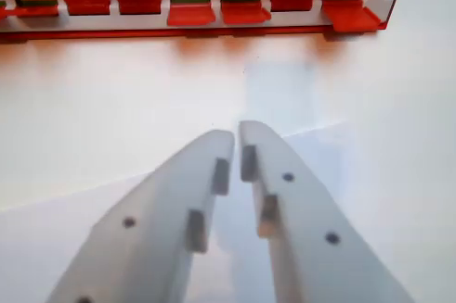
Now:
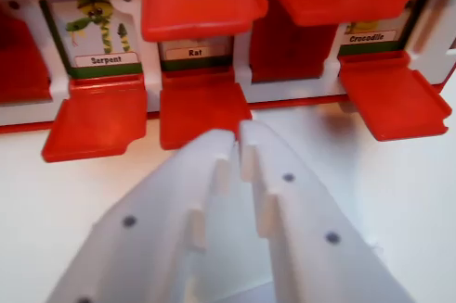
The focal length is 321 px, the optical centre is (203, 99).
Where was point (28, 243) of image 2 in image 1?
[132, 102]
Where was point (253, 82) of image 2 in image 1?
[272, 10]
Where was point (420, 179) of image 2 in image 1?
[376, 84]
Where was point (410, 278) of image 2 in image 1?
[369, 144]
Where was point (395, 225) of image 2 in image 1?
[359, 111]
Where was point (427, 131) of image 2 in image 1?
[366, 26]
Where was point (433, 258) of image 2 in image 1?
[385, 134]
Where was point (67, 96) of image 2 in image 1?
[168, 10]
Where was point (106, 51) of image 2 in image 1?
out of view
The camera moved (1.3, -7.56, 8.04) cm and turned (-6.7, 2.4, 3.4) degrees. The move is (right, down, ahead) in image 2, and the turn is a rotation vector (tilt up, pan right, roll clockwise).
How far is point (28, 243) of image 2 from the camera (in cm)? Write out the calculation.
Match in image 1: (132, 102)
Lens distortion: small
With the camera's turn undone = (132, 102) rotated by (6.7, -2.4, -3.4) degrees = (117, 69)
Parallax in y = 69 − 243 = -174 px
Pixels from centre = 69 − 99 = -30 px
Depth = (focal length × move down − pixels from centre × move ahead) ÷ parallax = (321 × (-7.56) − (-30) × 8.04) ÷ (-174) = (-2426.76 − (-241.2)) ÷ (-174) = -2185.56 ÷ (-174) = 12.6 cm
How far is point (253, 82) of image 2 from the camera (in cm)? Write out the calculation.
Match in image 1: (272, 10)
Lens distortion: small
With the camera's turn undone = (272, 10) rotated by (6.7, -2.4, -3.4) degrees = (254, -35)
Parallax in y = -35 − 82 = -117 px
Pixels from centre = -35 − 99 = -134 px
Depth = (focal length × move down − pixels from centre × move ahead) ÷ parallax = (321 × (-7.56) − (-134) × 8.04) ÷ (-117) = (-2426.76 − (-1077.36)) ÷ (-117) = -1349.4 ÷ (-117) = 11.5 cm
